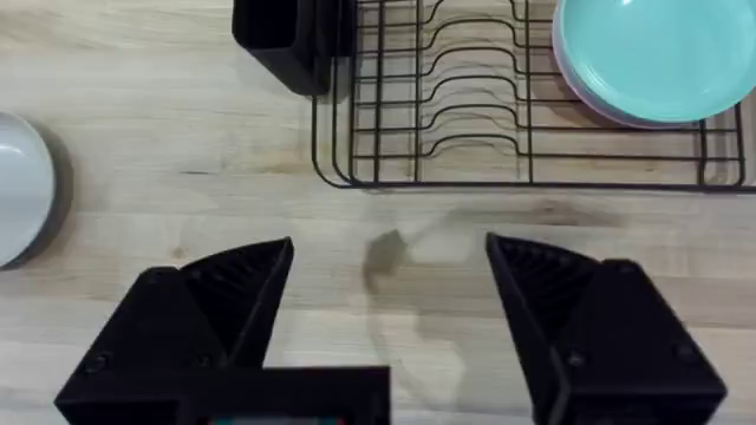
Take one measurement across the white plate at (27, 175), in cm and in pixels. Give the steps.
Physical span ≈ 13.6 cm
Edges: (27, 123), (27, 247)
Apparent span = 247 - 123 = 124 px
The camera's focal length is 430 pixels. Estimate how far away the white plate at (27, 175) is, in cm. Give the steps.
Depth = focal length × physical span / apparent span = 430 × 13.6 / 124 = 47.2 cm
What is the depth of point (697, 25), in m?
0.381
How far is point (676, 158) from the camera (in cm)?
41.5
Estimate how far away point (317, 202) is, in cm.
44.1
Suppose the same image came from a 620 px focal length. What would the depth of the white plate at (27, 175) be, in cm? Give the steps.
Depth = focal length × physical span / apparent span = 620 × 13.6 / 124 = 68.0 cm
